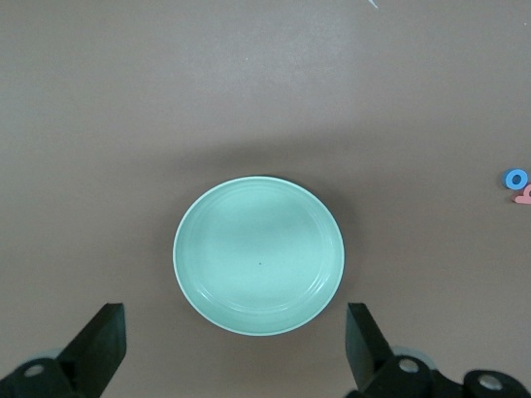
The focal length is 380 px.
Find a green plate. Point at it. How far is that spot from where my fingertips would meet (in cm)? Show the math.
Where the fingertips would meet: pixel (236, 311), depth: about 16.4 cm
Green plate: pixel (258, 248), depth: about 45.2 cm
Forward = object depth - fingertip depth = 45.2 - 16.4 = 28.8 cm
Right of the fingertips: about 0.8 cm
Down from the fingertips: about 3.2 cm
Straight-line distance = sqrt(forward^2 + right^2 + down^2) = sqrt(28.8^2 + 0.8^2 + 3.2^2) = 29.0 cm
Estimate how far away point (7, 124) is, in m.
0.437
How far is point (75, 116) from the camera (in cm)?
43.4
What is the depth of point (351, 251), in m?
0.455
